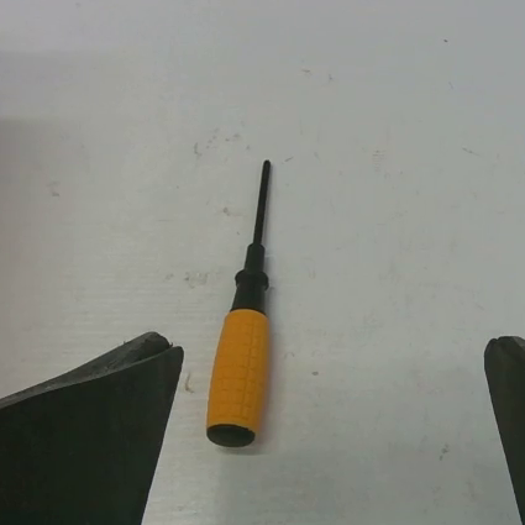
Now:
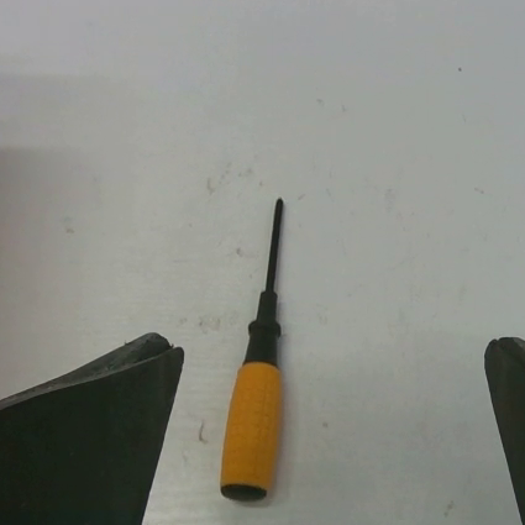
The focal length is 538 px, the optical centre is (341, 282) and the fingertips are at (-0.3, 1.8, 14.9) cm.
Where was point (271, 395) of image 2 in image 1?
[258, 339]
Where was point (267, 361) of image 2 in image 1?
[254, 308]
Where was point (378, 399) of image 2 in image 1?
[369, 347]
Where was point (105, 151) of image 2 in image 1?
[92, 120]
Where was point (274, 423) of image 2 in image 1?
[262, 366]
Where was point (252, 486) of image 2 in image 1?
[239, 426]
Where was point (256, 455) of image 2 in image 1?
[243, 396]
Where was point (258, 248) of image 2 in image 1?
[245, 207]
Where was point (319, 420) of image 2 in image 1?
[308, 368]
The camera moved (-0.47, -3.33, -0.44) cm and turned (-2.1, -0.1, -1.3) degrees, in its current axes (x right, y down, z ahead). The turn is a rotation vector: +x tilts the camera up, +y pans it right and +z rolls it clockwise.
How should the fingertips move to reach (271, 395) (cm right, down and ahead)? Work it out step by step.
Match in image 1: (258, 339)
Lens distortion: small
With the camera's turn undone = (258, 339) rotated by (2.1, 0.1, 1.3) degrees = (258, 317)
Parallax in y = 317 − 395 = -78 px
Pixels from centre = 317 − 282 = 35 px
Depth = (focal length × move down − pixels from centre × move ahead) / parallax = (538 × (-3.33) − 35 × (-0.44)) / (-78) = (-1791.54 − (-15.4)) / (-78) = -1776.14 / (-78) = 22.8 cm
Right of the camera = (x − centre x) × depth / focal length = (271 − 341) × 22.8 / 538 = -3.0 cm
Down from the camera = (y − centre y) × depth / focal length = (395 − 282) × 22.8 / 538 = 4.8 cm
Offset = (right, down, depth) − fingertips = (-3.0, 4.8, 22.8) − (-0.3, 1.8, 14.9) = (-2.7, 3.0, 7.9) cm
If I closed now, would that point be between the fingertips? no
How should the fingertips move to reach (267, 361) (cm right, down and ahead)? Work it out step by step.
Match in image 1: (254, 308)
Lens distortion: small
With the camera's turn undone = (254, 308) rotated by (2.1, 0.1, 1.3) degrees = (255, 286)
Parallax in y = 286 − 361 = -75 px
Pixels from centre = 286 − 282 = 4 px
Depth = (focal length × move down − pixels from centre × move ahead) / parallax = (538 × (-3.33) − 4 × (-0.44)) / (-75) = (-1791.54 − (-1.76)) / (-75) = -1789.78 / (-75) = 23.9 cm
Right of the camera = (x − centre x) × depth / focal length = (267 − 341) × 23.9 / 538 = -3.3 cm
Down from the camera = (y − centre y) × depth / focal length = (361 − 282) × 23.9 / 538 = 3.5 cm
Offset = (right, down, depth) − fingertips = (-3.3, 3.5, 23.9) − (-0.3, 1.8, 14.9) = (-3.0, 1.7, 9.0) cm
If I closed now, would that point be between the fingertips? no
